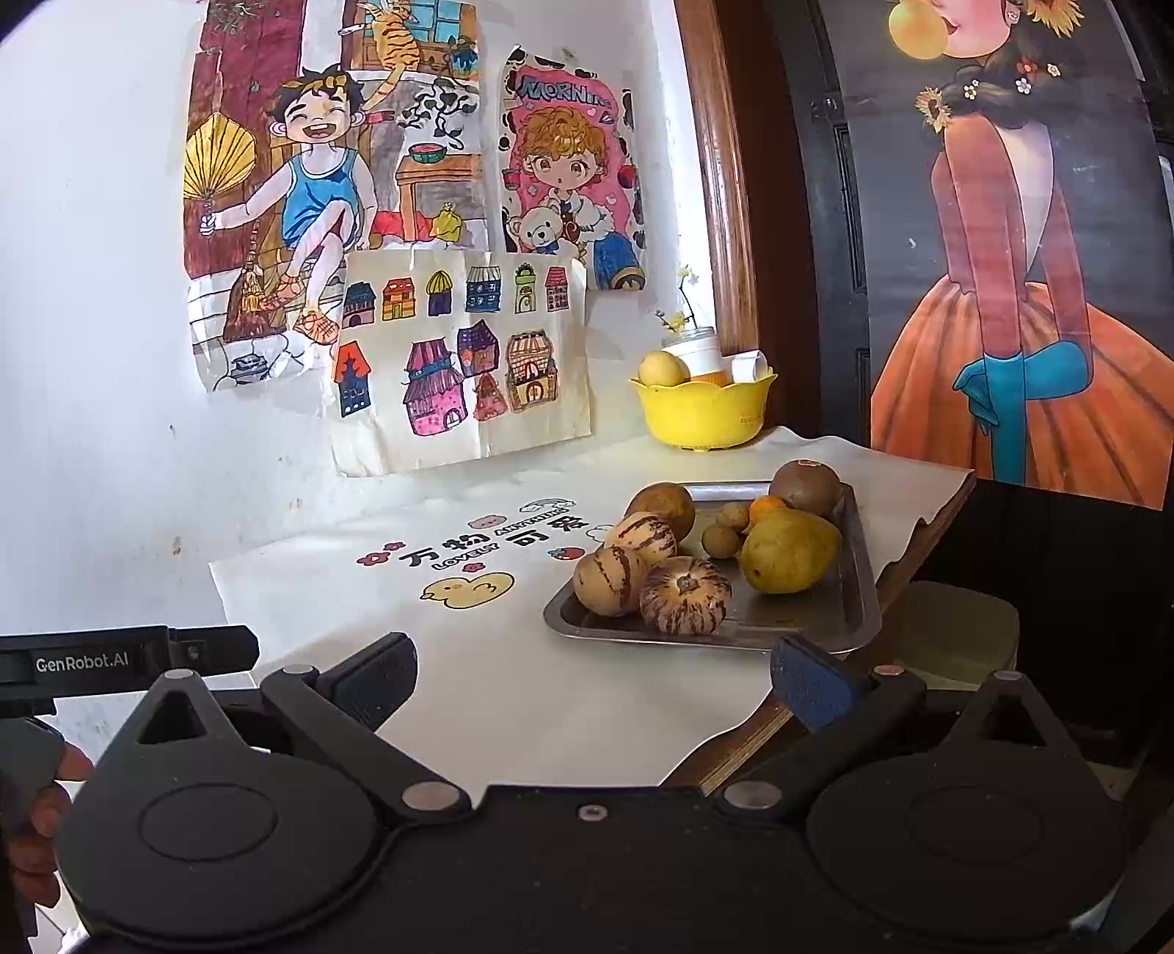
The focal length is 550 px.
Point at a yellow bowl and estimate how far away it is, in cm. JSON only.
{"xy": [703, 415], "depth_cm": 69.8}
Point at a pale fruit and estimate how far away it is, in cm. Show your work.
Pixel: (661, 369)
Endpoints: (638, 368), (688, 368)
Size in the image = 688 - 638 = 50 px
Real size ≈ 6.6 cm
Distance = focal length × real size / size in the image = 550 × 6.6 / 50 = 72.6 cm
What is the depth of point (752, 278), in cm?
76.6
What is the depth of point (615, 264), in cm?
76.6
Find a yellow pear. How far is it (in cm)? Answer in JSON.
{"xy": [789, 551], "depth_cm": 33.7}
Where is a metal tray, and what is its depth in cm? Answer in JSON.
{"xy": [844, 610], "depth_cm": 31.4}
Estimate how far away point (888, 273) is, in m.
0.791
